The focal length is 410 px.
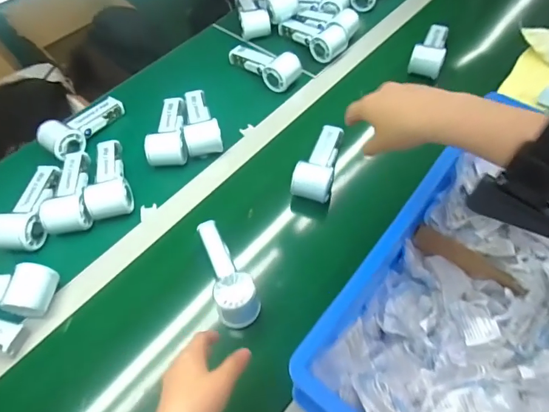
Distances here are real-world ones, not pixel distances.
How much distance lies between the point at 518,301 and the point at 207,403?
1.178ft

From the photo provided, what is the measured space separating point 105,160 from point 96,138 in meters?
0.08

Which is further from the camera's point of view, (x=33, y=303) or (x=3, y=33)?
(x=3, y=33)

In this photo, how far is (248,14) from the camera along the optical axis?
86.9cm

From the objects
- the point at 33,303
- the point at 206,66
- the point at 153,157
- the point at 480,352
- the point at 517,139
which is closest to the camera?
the point at 517,139

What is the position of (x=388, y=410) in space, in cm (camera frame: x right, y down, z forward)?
(11.5, 20.7, 41.7)

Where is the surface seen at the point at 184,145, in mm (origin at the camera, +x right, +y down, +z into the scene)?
(-151, -101, 689)

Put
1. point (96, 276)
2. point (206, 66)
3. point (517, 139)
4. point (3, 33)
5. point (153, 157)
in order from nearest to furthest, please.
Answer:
1. point (517, 139)
2. point (96, 276)
3. point (153, 157)
4. point (206, 66)
5. point (3, 33)

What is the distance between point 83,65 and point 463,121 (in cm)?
88.8

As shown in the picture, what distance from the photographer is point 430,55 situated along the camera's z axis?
0.78 meters

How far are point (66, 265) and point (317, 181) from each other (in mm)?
424

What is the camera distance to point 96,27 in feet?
3.03

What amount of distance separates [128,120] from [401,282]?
1.874ft

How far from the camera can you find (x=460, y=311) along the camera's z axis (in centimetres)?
48.9

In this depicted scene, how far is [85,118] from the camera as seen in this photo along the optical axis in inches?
29.25

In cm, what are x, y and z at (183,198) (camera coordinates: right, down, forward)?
(-15.2, -1.3, 68.6)

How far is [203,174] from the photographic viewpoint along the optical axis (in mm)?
712

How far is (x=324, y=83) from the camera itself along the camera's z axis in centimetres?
80.3

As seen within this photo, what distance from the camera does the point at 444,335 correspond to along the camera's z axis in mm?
491

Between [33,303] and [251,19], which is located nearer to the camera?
[33,303]

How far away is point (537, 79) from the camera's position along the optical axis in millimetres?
729

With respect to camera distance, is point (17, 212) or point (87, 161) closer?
point (17, 212)

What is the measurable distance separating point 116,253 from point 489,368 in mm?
515
